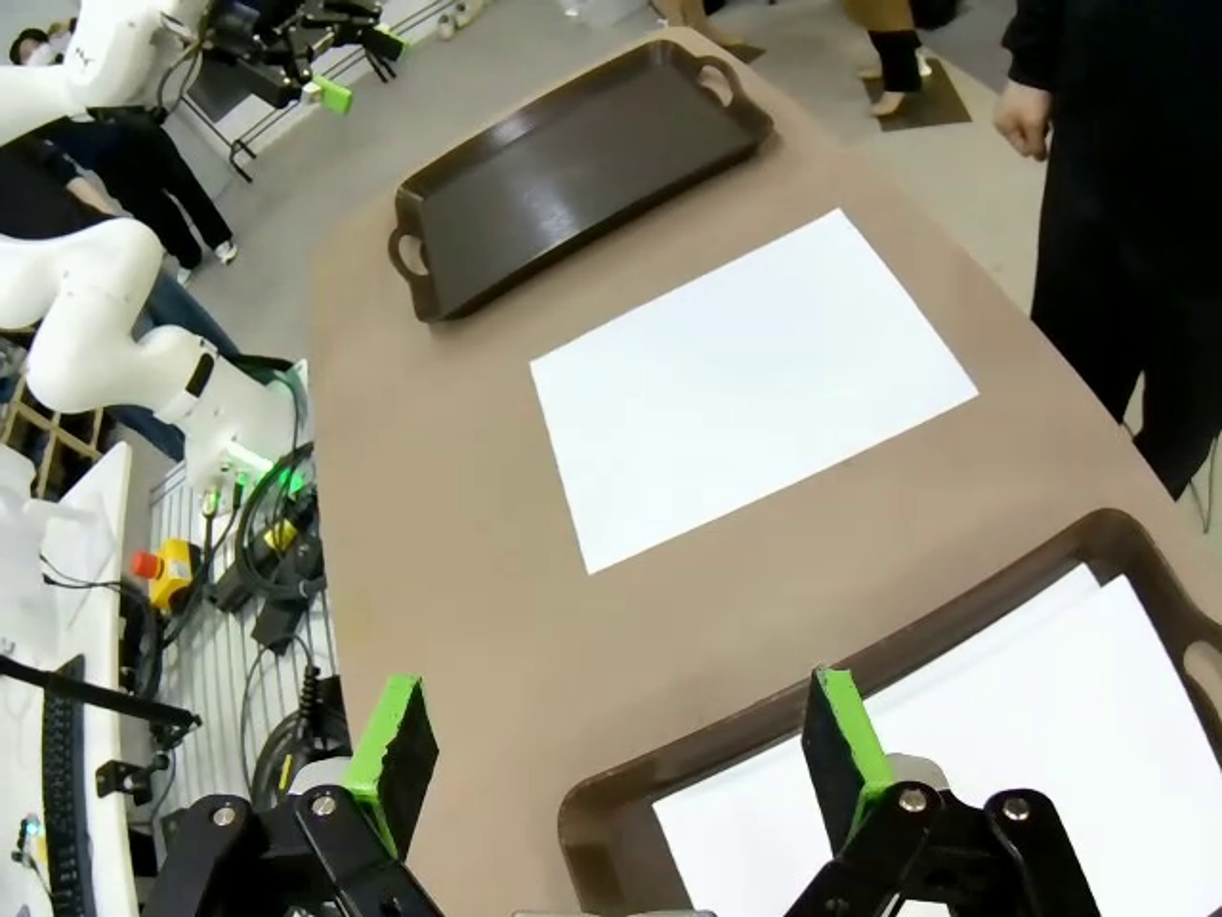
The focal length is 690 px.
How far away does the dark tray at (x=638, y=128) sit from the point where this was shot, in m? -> Approximately 0.688 m.
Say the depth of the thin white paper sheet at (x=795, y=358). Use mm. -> Approximately 491 mm.
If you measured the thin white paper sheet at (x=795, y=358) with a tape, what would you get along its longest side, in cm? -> Approximately 29.8 cm.
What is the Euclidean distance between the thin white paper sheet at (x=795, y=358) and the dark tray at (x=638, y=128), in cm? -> Approximately 36.9 cm.
